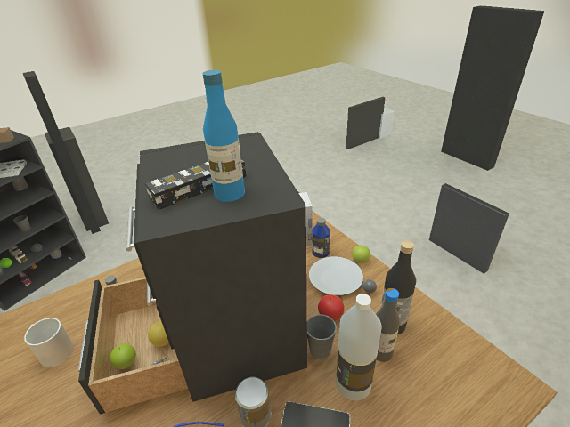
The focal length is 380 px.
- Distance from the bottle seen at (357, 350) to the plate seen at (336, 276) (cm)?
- about 46.0 centimetres
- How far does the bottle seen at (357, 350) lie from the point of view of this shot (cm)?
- about 79.6 centimetres
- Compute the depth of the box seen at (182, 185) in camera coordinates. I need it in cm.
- about 70.4 centimetres
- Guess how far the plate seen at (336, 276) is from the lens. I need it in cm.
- about 124.8 centimetres
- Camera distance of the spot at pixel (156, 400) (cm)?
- about 92.7 centimetres
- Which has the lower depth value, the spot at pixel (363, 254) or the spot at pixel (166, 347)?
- the spot at pixel (166, 347)
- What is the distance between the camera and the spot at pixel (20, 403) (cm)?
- about 93.2 centimetres
